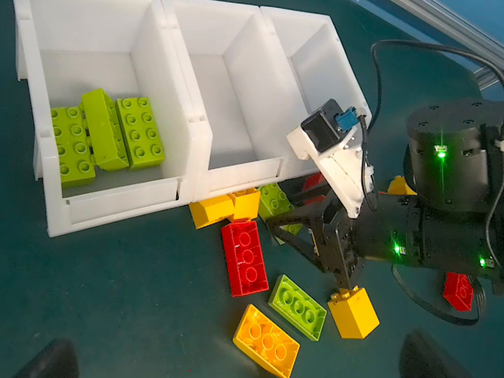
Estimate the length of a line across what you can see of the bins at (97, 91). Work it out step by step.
True span ≈ 11.7 cm
Opposite edges: (32, 107), (181, 72)
Apparent span = √((181 − 32)² + (107 − 72)²) = 153 px
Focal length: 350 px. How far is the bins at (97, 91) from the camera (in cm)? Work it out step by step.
Distance = focal length × true span ÷ apparent span = 350 × 11.7 ÷ 153 = 26.8 cm
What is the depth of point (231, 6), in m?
0.367
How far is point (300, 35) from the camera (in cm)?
45.1
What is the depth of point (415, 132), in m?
0.243
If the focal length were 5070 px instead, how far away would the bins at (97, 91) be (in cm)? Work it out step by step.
Distance = focal length × true span ÷ apparent span = 5070 × 11.7 ÷ 153 = 387.7 cm
